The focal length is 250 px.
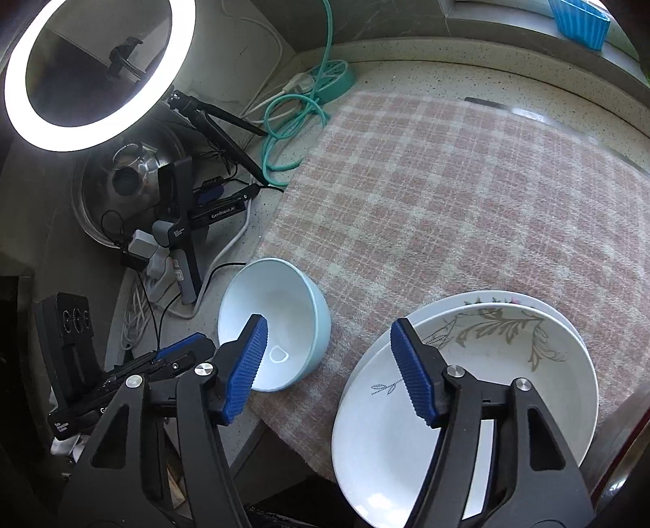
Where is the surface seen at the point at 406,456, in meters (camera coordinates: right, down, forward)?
(0.058, 0.144, 0.132)

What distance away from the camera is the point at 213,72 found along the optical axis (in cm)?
34.2

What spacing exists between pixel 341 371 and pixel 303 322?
5.6 cm

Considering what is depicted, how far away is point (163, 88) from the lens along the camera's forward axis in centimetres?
21.6

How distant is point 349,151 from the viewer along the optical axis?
273 mm

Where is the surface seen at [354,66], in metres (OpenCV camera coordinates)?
(0.055, -0.377, 0.388)

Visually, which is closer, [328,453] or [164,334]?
[328,453]

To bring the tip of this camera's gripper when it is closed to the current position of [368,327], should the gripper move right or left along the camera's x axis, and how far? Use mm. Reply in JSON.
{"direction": "right", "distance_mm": 35}

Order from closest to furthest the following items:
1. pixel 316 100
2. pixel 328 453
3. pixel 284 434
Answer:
pixel 328 453 → pixel 284 434 → pixel 316 100

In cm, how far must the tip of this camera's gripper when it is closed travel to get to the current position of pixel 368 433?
9.2

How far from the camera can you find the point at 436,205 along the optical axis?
0.205 meters

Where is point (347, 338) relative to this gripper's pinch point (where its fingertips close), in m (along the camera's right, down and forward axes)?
(0.018, 0.035, 0.083)

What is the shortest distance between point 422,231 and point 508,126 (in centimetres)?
16.1

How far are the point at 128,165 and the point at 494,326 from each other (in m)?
0.679

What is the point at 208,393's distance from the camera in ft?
0.219

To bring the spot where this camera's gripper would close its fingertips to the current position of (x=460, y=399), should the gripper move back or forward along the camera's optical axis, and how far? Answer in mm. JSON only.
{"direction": "back", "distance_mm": 71}

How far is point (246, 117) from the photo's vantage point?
373 millimetres

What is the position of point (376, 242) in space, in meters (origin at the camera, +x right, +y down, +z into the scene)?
(0.046, -0.013, 0.225)

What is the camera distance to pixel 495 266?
0.540ft

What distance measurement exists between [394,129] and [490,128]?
11.1 cm

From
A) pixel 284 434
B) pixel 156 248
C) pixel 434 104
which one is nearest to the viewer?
pixel 284 434

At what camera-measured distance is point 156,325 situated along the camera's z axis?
1.418 ft

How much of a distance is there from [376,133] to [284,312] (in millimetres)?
220

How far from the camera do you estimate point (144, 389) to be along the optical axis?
0.059 meters

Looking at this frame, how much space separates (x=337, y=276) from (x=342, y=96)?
324 millimetres

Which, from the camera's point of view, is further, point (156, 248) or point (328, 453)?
point (156, 248)

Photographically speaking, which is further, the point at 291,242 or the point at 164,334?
the point at 164,334
